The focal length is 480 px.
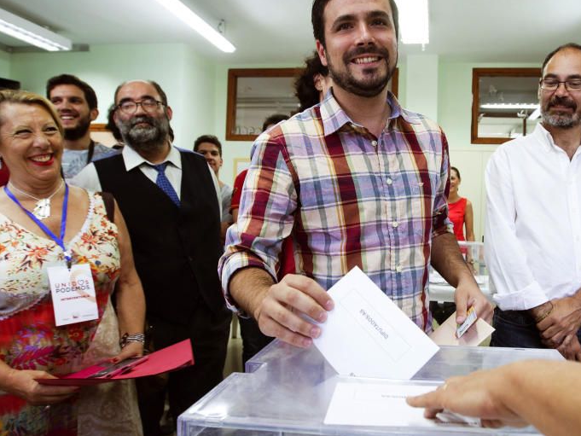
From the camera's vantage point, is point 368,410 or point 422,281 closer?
point 368,410

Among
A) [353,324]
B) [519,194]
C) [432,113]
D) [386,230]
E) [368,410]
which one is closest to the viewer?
[368,410]

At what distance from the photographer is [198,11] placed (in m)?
4.67

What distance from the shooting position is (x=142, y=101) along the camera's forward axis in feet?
7.14

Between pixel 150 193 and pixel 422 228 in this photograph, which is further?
pixel 150 193

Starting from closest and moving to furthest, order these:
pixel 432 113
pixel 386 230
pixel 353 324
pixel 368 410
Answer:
pixel 368 410 → pixel 353 324 → pixel 386 230 → pixel 432 113

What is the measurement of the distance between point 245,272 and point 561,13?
4.72 m

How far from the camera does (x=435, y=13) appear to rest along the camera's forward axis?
4512 mm

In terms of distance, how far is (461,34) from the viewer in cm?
502

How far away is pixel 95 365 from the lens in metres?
1.41

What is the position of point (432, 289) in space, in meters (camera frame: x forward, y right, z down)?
(2.91, 0.89, 0.44)

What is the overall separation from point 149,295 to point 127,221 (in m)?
0.31

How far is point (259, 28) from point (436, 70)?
7.26 feet

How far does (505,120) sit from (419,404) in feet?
21.0

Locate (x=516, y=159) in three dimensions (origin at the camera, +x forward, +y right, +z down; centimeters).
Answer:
(174, 85, -22)

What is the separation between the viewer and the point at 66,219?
4.98ft

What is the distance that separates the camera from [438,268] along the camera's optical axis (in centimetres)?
135

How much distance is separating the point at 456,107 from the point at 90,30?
446cm

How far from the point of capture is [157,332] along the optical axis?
6.41 ft

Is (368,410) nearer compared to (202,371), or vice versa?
(368,410)

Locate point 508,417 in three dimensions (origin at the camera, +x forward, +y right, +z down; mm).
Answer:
(442, 207, 189)

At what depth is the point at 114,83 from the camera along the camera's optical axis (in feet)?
19.6

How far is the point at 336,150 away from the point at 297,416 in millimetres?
732
